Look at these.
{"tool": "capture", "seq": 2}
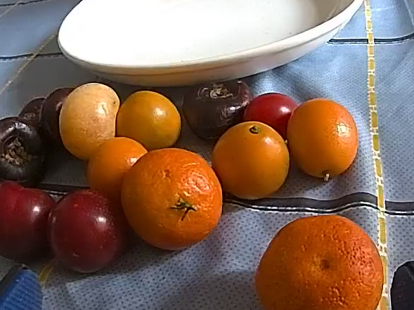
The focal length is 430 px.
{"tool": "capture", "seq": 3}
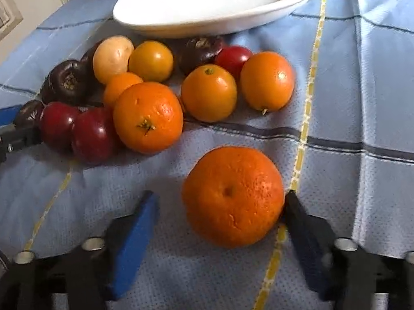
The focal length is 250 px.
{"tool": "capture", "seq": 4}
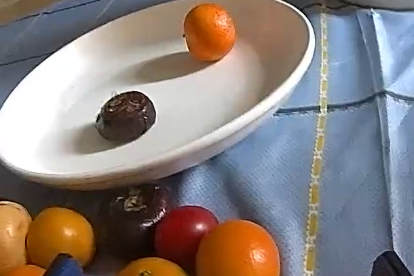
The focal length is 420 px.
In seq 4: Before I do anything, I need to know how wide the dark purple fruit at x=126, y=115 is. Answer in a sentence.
I'd estimate 4.3 cm.
